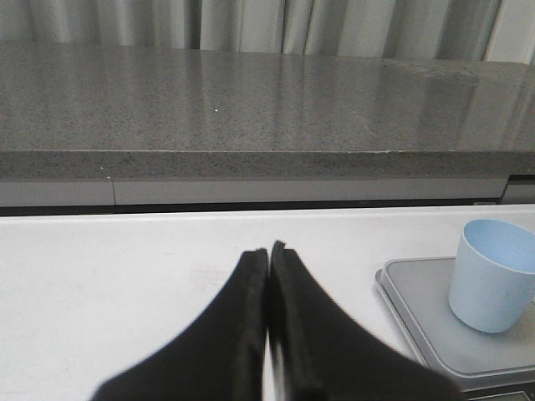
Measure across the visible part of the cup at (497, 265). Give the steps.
Actual span ~ 10.0 cm
Opposite edges: (484, 331), (506, 222)
Span in pixels = sqrt((506 - 484)**2 + (331 - 222)**2) = 111 px
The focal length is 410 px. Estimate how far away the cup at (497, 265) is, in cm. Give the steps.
Depth = focal length * actual span / span in pixels = 410 * 10.0 / 111 = 36.9 cm
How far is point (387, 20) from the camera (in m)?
1.122
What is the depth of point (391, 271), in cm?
44.0
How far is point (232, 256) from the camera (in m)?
0.501
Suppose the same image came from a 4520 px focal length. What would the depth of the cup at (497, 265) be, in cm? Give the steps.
Depth = focal length * actual span / span in pixels = 4520 * 10.0 / 111 = 407.2 cm
